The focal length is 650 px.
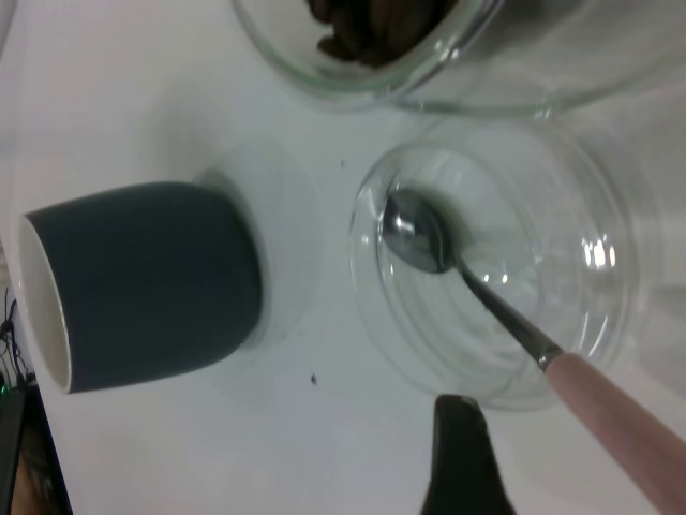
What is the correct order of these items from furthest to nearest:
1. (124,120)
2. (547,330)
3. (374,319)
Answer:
(124,120) → (374,319) → (547,330)

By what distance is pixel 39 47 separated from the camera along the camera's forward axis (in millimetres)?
521

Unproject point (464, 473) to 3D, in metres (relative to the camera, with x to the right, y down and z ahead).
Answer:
(0.019, 0.031, 0.096)

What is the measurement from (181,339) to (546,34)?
0.19 m

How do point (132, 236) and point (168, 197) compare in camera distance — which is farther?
point (168, 197)

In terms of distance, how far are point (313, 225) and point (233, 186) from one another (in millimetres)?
66

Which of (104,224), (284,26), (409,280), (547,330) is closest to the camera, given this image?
(284,26)

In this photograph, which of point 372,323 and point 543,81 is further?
point 372,323

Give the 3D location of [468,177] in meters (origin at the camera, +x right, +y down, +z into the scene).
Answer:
(0.039, -0.026, 0.194)

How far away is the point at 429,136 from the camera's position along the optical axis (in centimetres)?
20.3

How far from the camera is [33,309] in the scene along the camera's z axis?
31.1 centimetres

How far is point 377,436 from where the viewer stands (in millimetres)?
259

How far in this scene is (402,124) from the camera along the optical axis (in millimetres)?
212

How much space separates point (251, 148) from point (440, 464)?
8.49 inches

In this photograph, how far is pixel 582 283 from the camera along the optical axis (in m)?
0.17

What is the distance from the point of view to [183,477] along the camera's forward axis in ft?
1.50

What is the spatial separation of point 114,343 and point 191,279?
41 mm

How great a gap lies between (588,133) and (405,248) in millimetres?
76

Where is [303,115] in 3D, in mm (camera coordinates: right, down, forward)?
(-13, -58, 254)

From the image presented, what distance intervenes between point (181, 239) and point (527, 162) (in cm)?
15.9

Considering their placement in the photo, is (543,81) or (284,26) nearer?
(284,26)

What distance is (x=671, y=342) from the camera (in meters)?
0.15

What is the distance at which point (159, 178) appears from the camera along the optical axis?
382 millimetres
